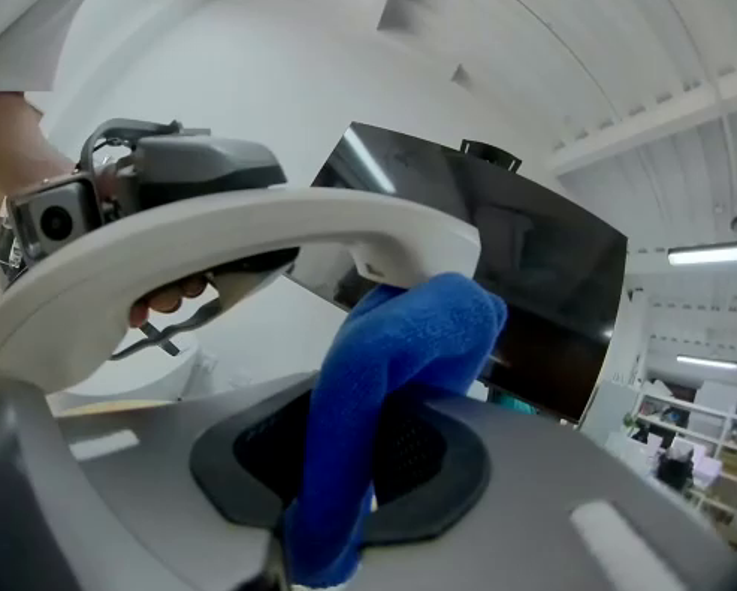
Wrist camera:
What depth would a depth sensor at the camera report for the cloth @ [349, 389]?
[1] 82 mm
[2] 37 mm
[3] 8 mm
[4] 17 mm
-> 1
What depth would a depth sensor at the camera report for the spot at pixel [283, 60]?
[1] 944 mm
[2] 448 mm
-> 1
What depth would a depth sensor at the camera report for the spot at pixel [364, 223]?
[1] 101 mm
[2] 62 mm
[3] 270 mm
[4] 166 mm
-> 2
What depth would a depth sensor at the camera report for the spot at pixel [434, 150]?
[1] 1100 mm
[2] 468 mm
[3] 717 mm
[4] 305 mm
-> 3
What depth would a depth sensor at the camera report for the spot at pixel [253, 365]?
[1] 637 mm
[2] 2592 mm
[3] 1623 mm
[4] 1017 mm
-> 4
What depth would a depth sensor at the camera report for the spot at pixel [343, 442]?
[1] 86 mm
[2] 151 mm
[3] 263 mm
[4] 49 mm
-> 1
If I drew a straight line from the cloth @ [349, 389] to the spot at pixel [434, 150], how long would it be?
[1] 1562 mm
[2] 887 mm
-> 2
Can you tell how far the spot at pixel [196, 111] is from the camera?
[1] 860 mm
[2] 1402 mm
-> 1
